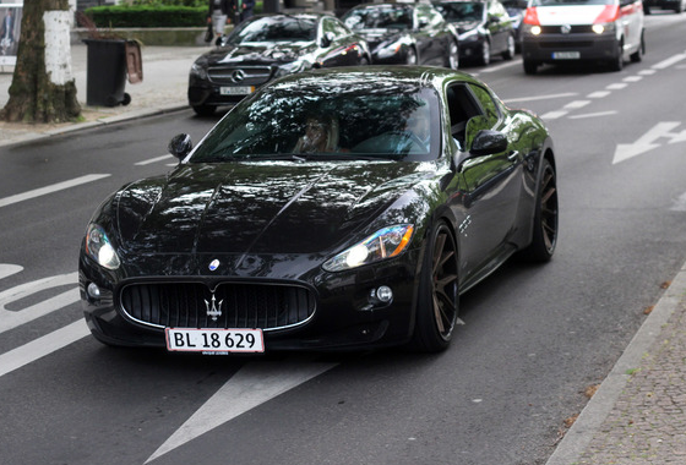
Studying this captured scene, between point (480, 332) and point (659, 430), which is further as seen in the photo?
point (480, 332)

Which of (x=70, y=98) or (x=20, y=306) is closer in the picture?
(x=20, y=306)

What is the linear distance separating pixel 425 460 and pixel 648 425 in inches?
37.9

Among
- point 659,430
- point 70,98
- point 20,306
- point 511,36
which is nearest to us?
point 659,430

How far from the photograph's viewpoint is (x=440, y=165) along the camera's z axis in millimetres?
7692

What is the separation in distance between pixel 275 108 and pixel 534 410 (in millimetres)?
2934

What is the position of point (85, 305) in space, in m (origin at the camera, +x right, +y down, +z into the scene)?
(-1.32, 0.37, 6.99)

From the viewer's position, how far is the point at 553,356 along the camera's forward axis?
7.20 meters

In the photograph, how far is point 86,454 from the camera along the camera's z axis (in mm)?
5710

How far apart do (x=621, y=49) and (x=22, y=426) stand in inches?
943

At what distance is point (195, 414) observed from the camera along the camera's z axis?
6.27m

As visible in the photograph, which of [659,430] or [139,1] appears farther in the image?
[139,1]

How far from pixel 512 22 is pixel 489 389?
29.7 m

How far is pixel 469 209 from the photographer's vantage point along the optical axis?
7.77 metres

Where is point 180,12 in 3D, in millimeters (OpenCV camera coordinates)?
(-4544, -6156, 38248)

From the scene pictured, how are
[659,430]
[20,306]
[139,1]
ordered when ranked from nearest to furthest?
[659,430]
[20,306]
[139,1]

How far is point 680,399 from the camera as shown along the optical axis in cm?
610

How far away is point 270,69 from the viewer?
20.6m

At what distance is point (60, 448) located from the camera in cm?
580

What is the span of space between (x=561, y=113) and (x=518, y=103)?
6.08 ft

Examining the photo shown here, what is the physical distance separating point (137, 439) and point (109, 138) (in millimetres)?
13098

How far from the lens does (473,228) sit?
7844 mm

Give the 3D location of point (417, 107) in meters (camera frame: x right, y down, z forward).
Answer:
(0.44, -0.75, 8.15)
